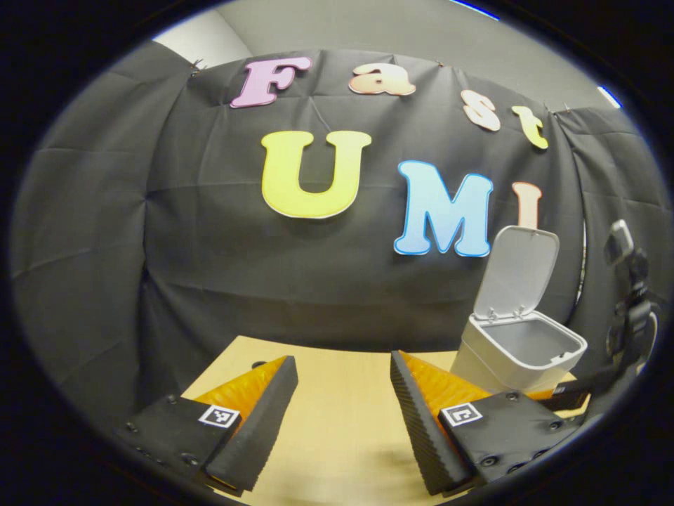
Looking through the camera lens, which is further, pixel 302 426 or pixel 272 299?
pixel 272 299

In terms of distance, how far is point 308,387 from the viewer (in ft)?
1.563

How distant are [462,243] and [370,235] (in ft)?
1.084

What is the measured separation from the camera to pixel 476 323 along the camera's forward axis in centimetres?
33.2

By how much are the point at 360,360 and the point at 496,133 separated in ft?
3.720

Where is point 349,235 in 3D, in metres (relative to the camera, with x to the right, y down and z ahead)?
(0.040, -0.063, 0.684)

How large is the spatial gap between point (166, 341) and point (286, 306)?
677 millimetres

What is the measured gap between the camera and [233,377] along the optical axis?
1.532 feet

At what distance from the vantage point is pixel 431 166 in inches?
25.86

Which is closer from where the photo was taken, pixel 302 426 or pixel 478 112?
pixel 302 426

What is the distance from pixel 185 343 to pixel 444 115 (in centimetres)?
149.2

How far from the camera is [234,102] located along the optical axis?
608 mm

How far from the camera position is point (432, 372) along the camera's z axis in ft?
0.338

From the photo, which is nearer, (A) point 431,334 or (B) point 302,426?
(B) point 302,426

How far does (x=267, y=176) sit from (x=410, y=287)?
0.618 metres

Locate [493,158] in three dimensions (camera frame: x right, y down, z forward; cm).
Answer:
(62.2, -43.5, 65.6)

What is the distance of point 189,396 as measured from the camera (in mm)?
339

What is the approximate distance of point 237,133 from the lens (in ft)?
2.070

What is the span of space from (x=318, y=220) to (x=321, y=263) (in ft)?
0.495

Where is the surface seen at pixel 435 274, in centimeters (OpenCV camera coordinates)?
(33.3, 8.0, 70.2)

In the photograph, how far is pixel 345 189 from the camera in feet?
2.181
